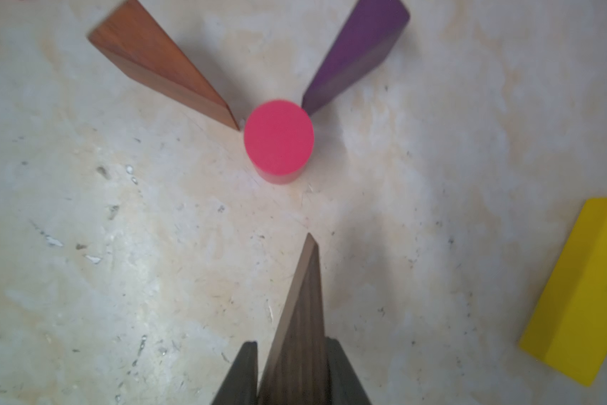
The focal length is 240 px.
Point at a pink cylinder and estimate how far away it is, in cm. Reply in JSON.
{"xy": [278, 136], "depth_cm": 10.5}
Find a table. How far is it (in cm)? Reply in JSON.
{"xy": [66, 203], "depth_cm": 13.1}
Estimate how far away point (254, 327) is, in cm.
13.2
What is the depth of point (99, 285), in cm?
13.1
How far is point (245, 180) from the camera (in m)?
0.13
